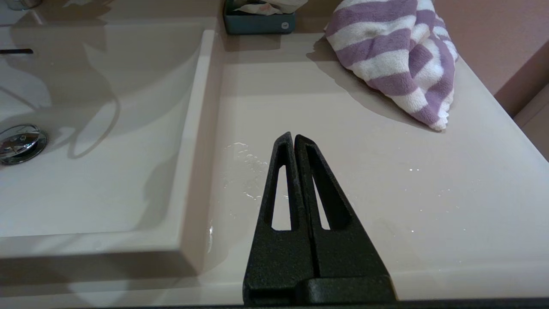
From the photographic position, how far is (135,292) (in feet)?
0.753

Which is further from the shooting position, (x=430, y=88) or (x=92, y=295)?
(x=430, y=88)

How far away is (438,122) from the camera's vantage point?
323mm

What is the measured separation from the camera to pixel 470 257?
0.236 m

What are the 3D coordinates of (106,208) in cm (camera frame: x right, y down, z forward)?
(-18.8, 5.8, 30.5)

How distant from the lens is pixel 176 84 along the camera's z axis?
0.383 m

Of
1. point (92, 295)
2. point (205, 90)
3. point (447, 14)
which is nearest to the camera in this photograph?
point (92, 295)

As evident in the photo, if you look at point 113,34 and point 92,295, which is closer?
point 92,295

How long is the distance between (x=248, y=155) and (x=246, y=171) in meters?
0.022

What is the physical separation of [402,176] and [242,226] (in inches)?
6.83

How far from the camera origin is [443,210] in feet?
0.867

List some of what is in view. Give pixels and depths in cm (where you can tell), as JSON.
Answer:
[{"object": "counter", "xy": [343, 141], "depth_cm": 32.1}, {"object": "purple-and-white striped towel", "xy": [395, 56], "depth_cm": 31.7}, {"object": "blue tissue box", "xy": [257, 19], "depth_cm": 42.1}, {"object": "chrome drain plug", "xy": [19, 143]}, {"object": "off-white sink basin", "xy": [107, 171], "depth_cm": 33.8}]

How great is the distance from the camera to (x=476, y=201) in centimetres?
27.0

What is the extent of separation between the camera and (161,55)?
1.255 feet

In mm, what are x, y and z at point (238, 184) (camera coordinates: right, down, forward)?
(-39, 30, 291)

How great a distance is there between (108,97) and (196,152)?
249mm

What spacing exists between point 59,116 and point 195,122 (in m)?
0.294

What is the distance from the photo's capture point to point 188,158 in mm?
257
